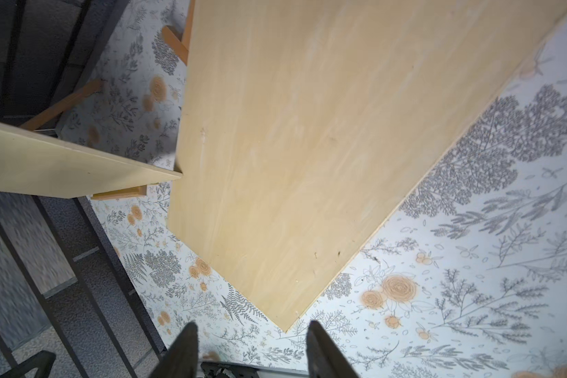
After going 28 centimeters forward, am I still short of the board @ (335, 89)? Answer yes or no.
no
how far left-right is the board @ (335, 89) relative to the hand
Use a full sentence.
The lateral move that lines the hand up with the board @ (335, 89) is 0.074 meters to the right.
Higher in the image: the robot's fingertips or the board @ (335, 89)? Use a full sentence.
In the image, the board @ (335, 89) appears higher than the robot's fingertips.
